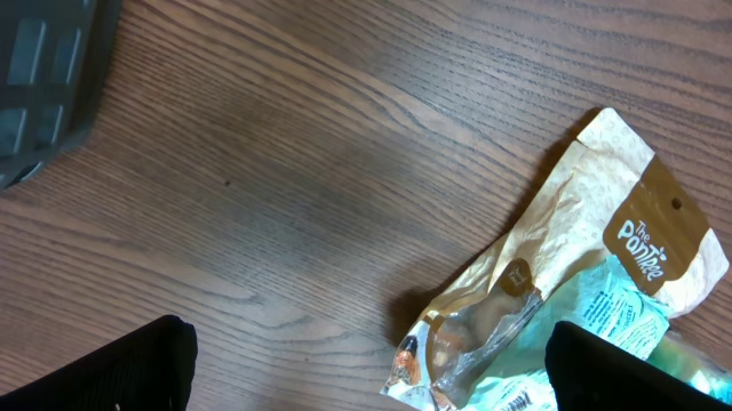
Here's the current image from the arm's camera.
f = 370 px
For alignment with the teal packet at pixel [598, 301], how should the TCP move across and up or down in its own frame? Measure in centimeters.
12.6 right, 6.2 down

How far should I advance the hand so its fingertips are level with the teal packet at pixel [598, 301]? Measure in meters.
0.085

